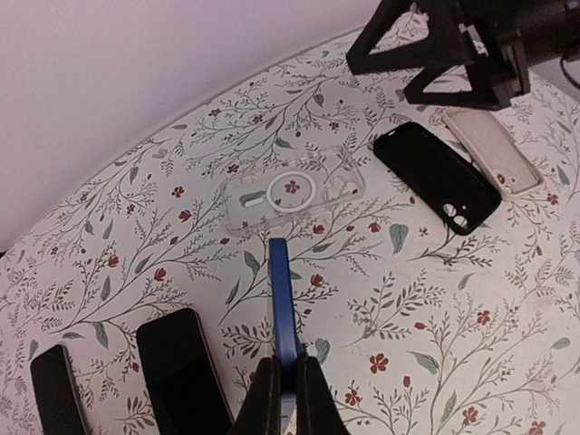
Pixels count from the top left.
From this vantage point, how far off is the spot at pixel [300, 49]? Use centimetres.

51.4 cm

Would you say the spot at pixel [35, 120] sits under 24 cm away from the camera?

no

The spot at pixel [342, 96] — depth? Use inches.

16.1 in

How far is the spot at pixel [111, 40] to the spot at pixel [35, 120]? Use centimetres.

15.4 cm

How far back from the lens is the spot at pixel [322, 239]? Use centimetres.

29.9 cm

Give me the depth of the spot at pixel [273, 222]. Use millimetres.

316 mm

